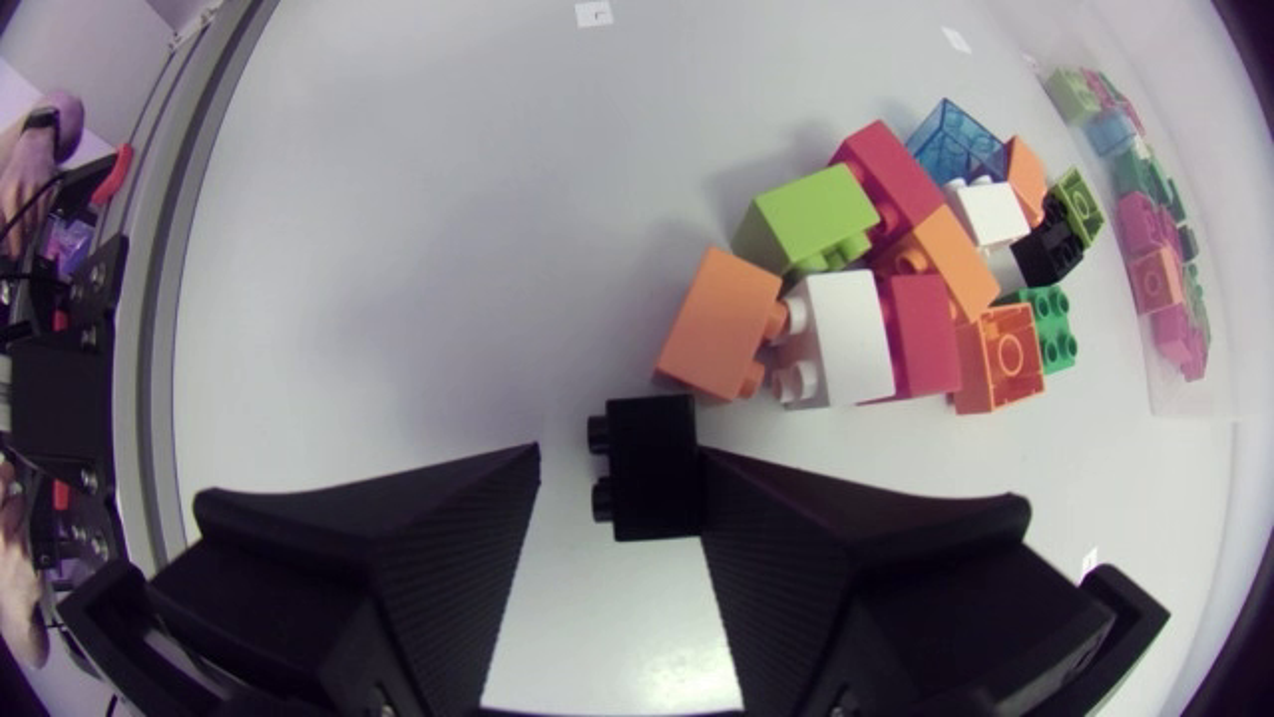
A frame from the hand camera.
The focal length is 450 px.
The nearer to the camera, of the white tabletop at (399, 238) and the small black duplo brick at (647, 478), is the small black duplo brick.
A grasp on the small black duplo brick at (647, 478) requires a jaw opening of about 2.0 cm.
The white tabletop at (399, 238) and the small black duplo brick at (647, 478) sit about 11.4 cm from each other.
